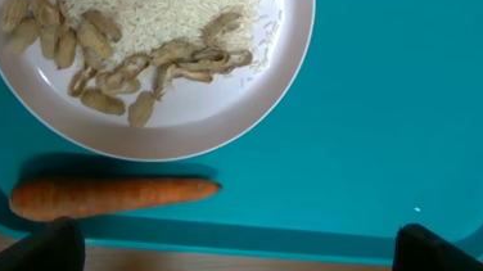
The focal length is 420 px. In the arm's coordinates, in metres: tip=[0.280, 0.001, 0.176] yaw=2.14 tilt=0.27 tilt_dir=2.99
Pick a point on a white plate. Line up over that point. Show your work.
White plate: pixel (206, 114)
Spot straight below the gripper: (188, 79)
Offset right in the image: about 0.012 m
Offset up in the image: about -0.026 m
Image right, in the arm's axes = (cos(yaw), sin(yaw)) = (cos(2.14), sin(2.14)) = (-0.539, 0.842)
Image up, in the arm's axes = (-sin(yaw), cos(yaw)) = (-0.842, -0.539)
Move = offset right * image right + offset up * image up = 0.012 * (-0.539, 0.842) + (-0.026) * (-0.842, -0.539) = (0.015, 0.024) m
New position = tip + move = (0.280, 0.001) + (0.015, 0.024) = (0.295, 0.025) m
Length of the move = sqrt(0.015^2 + 0.024^2) = 0.028 m
Already lined up (within 0.02 m)? 0.028 >= 0.02, so no
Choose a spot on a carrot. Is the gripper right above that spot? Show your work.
Carrot: pixel (49, 198)
Spot straight below the gripper: (188, 79)
Offset right in the image: about -0.086 m
Offset up in the image: about -0.069 m
Image right, in the arm's axes = (cos(yaw), sin(yaw)) = (cos(2.14), sin(2.14)) = (-0.539, 0.842)
Image up, in the arm's axes = (-sin(yaw), cos(yaw)) = (-0.842, -0.539)
Move = offset right * image right + offset up * image up = -0.086 * (-0.539, 0.842) + (-0.069) * (-0.842, -0.539) = (0.104, -0.035) m
New position = tip + move = (0.280, 0.001) + (0.104, -0.035) = (0.384, -0.034) m
Length of the move = sqrt(0.104^2 + (-0.035)^2) = 0.110 m
Lined up (within 0.02 m)? 0.110 >= 0.02, so no
